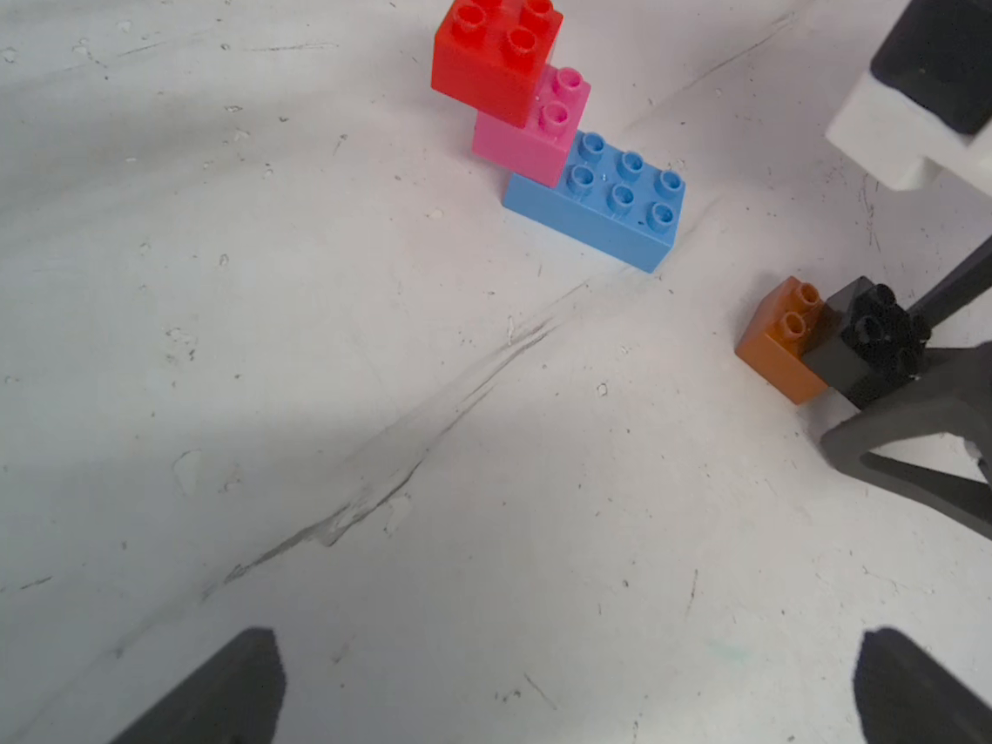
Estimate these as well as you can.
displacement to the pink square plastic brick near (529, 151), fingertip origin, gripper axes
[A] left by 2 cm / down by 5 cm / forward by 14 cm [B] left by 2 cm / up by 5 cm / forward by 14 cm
[B] left by 2 cm / up by 5 cm / forward by 14 cm
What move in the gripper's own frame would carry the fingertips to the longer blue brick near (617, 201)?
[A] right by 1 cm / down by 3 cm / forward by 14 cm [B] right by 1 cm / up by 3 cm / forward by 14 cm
[B] right by 1 cm / up by 3 cm / forward by 14 cm
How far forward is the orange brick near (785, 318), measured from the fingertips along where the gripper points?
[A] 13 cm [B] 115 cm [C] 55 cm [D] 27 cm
[A] 13 cm
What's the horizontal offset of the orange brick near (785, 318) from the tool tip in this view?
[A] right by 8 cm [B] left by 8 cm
[A] right by 8 cm
